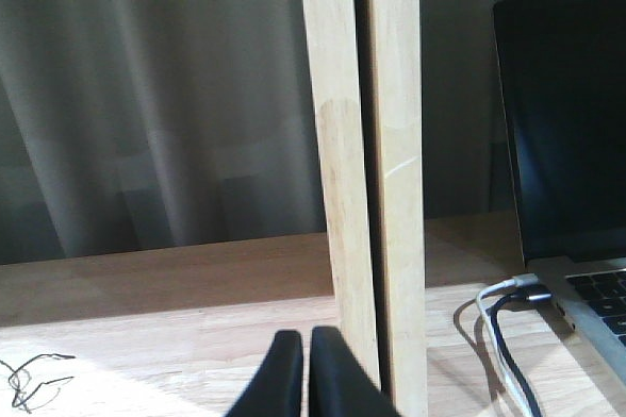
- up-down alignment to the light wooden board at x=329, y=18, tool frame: up by 2.9 inches
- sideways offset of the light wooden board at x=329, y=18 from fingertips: right by 0.4 inches
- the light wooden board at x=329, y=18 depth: 7.6 inches
